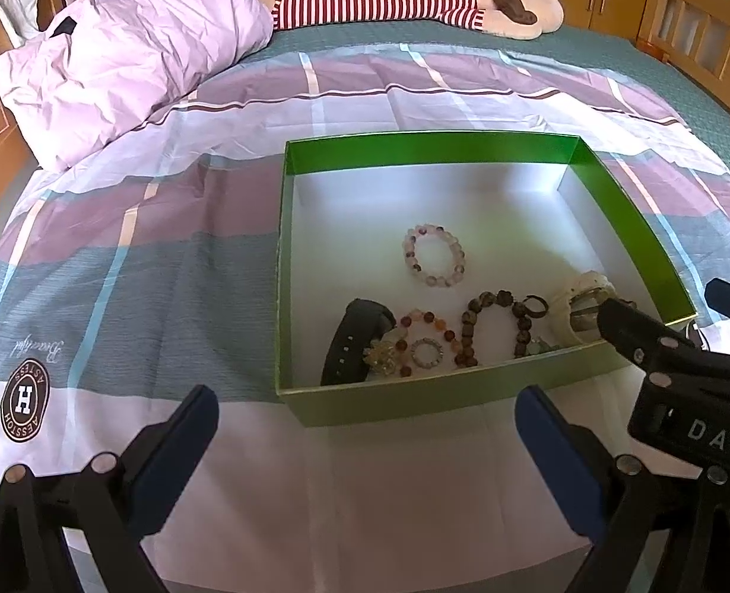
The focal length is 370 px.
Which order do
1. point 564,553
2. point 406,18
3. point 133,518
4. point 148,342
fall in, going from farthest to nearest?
1. point 406,18
2. point 148,342
3. point 564,553
4. point 133,518

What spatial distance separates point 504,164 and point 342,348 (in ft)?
0.771

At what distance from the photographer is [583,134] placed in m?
0.419

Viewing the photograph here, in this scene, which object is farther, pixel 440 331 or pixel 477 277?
pixel 477 277

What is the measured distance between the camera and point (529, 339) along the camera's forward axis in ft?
0.805

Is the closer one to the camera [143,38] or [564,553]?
[564,553]

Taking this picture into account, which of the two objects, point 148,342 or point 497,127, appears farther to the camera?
point 497,127

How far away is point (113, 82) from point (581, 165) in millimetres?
641

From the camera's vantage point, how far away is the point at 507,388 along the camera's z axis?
0.664ft

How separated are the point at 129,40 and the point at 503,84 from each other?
0.608 metres

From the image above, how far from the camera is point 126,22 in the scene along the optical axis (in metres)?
0.358

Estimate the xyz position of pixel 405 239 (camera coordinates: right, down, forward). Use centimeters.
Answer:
(3.4, -4.7, 30.0)

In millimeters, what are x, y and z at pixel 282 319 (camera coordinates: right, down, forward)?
(-44, 12, 191)

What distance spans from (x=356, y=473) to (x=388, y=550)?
5.3cm

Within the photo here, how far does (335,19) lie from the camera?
71.5cm

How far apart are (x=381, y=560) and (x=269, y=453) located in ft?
0.315

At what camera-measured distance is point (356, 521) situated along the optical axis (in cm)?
18.7

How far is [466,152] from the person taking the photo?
0.965 ft

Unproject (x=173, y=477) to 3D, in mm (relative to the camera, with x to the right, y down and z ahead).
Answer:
(-46, 44, 71)

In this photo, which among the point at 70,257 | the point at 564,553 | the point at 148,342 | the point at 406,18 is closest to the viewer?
the point at 564,553

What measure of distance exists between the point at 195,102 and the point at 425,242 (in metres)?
0.423

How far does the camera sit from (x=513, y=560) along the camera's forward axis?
0.166 m

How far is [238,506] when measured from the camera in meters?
0.189
